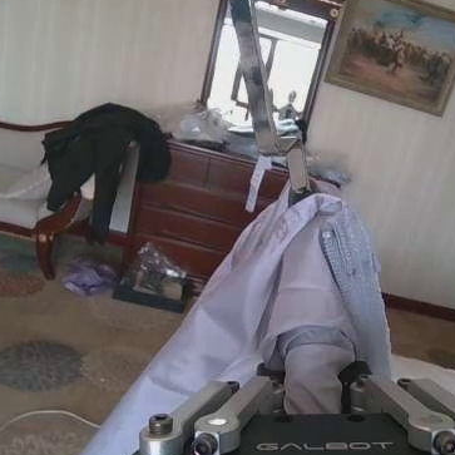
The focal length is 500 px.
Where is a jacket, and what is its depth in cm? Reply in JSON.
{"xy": [87, 148], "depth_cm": 250.2}
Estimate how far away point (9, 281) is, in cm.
266.3
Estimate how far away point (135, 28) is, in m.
3.037
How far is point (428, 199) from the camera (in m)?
3.462
